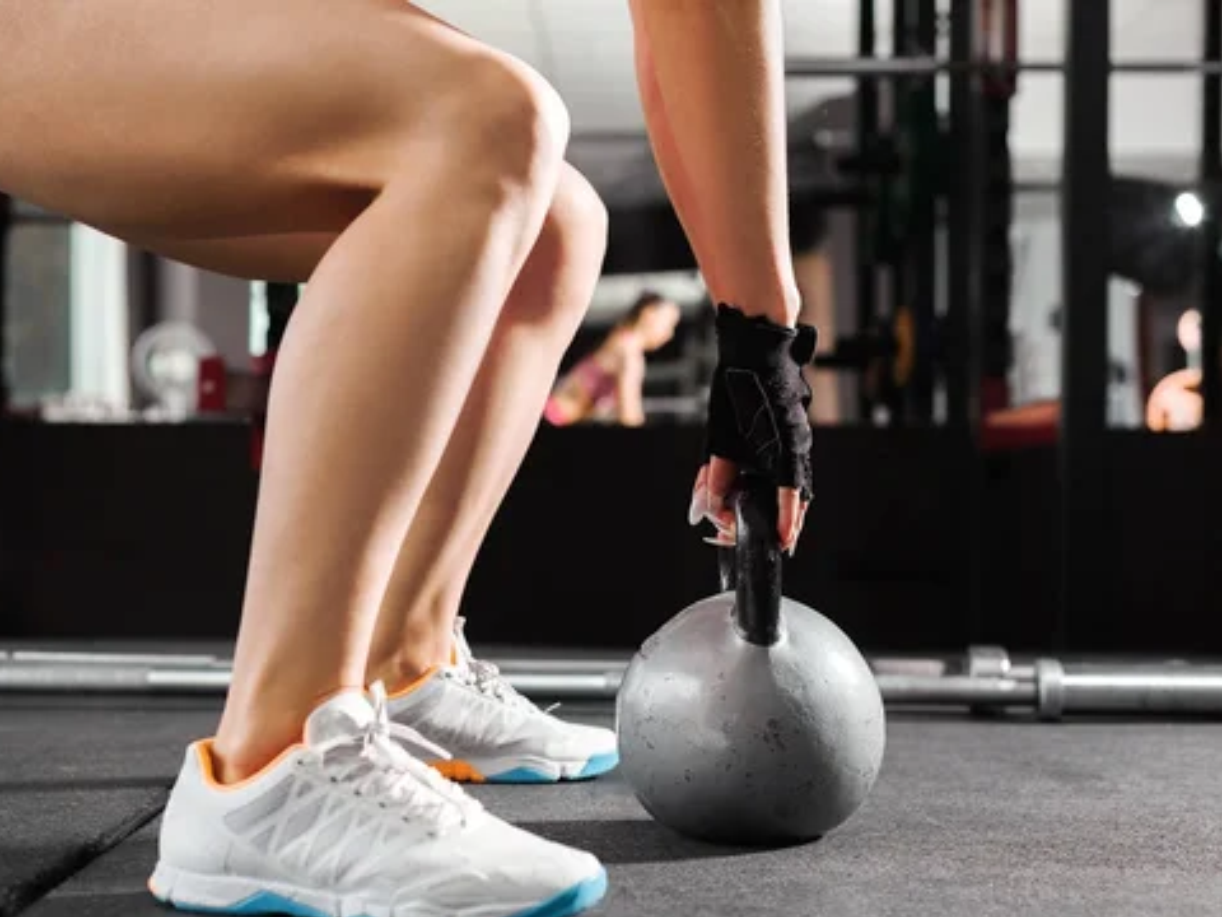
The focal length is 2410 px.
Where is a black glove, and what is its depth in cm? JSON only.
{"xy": [762, 398], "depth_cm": 148.1}
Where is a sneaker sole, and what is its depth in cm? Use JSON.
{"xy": [355, 910], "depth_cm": 139.2}
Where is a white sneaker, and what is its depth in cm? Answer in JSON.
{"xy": [360, 839], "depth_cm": 140.0}
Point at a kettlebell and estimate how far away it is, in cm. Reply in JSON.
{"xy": [749, 706], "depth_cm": 157.8}
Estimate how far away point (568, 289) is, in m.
1.787
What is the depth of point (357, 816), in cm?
140.4
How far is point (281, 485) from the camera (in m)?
1.398
